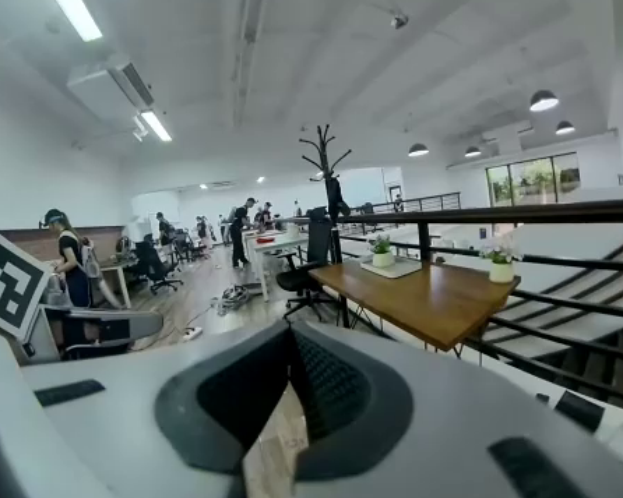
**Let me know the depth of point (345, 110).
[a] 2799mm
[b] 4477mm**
b

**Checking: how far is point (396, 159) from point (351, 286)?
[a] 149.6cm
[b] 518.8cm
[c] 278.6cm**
b

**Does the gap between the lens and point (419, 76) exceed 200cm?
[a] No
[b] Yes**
b

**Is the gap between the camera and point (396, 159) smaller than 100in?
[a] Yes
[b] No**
b

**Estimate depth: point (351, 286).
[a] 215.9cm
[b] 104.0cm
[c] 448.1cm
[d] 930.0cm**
b

